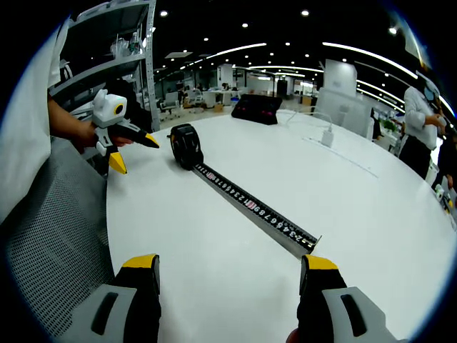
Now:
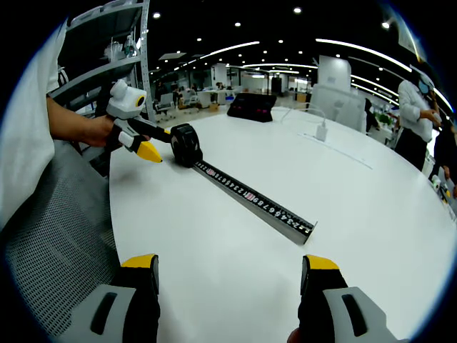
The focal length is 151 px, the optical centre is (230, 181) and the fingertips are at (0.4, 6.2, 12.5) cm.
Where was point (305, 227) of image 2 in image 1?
[308, 240]
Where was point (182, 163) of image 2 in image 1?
[182, 165]
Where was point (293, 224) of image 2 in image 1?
[296, 237]
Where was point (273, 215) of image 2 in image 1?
[274, 226]
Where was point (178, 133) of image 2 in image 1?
[179, 133]
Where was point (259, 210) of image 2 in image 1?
[260, 220]
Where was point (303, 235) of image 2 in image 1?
[306, 249]
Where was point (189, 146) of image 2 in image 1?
[189, 148]
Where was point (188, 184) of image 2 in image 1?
[187, 186]
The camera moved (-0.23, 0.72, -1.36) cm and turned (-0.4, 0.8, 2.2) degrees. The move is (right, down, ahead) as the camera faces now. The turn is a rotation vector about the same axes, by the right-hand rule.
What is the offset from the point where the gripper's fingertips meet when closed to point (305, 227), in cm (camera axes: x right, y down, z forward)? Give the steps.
Match in image 1: (308, 240)
Lens distortion: too large to triangulate
Depth: about 16.4 cm
Right of the camera: about 9.2 cm
Down from the camera: about 5.6 cm
From the fingertips = (right, down, depth) - fingertips = (9.2, 5.6, 16.4) - (0.4, 6.2, 12.5) = (8.8, -0.6, 3.9) cm
Between the fingers? no
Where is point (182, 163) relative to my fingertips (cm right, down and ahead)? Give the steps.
Match in image 1: (182, 165)
Lens distortion: small
With the camera's turn undone = (182, 165) rotated by (0.4, -0.8, -2.2) degrees = (179, 166)
Disparity in x = 179 - 182 = -3 px, too small to triangulate
Depth: about 32.5 cm
Right of the camera: about -10.8 cm
Down from the camera: about -4.1 cm
From the fingertips = (right, down, depth) - fingertips = (-10.8, -4.1, 32.5) - (0.4, 6.2, 12.5) = (-11.2, -10.3, 20.0) cm
Between the fingers? no
